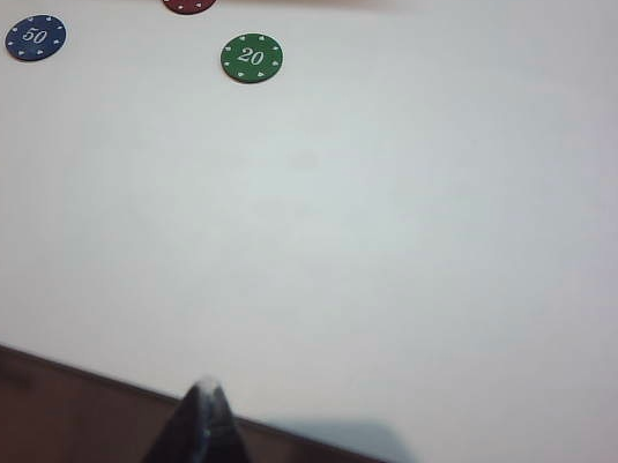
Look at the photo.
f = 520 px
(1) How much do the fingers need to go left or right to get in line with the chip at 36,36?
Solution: 13.9 centimeters left.
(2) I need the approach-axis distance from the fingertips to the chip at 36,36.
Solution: Roughly 27.9 centimeters.
